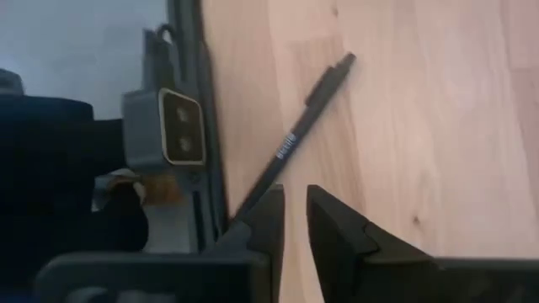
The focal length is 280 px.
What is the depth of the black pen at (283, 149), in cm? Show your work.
Real size ~ 13.5 cm
Edges: (234, 220), (350, 53)
Apparent size = sqrt((350 - 234)**2 + (220 - 53)**2) = 203 px
Depth = focal length * real size / apparent size = 280 * 13.5 / 203 = 18.6 cm
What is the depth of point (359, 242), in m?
0.06
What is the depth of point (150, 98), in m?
0.14
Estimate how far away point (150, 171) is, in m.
0.15
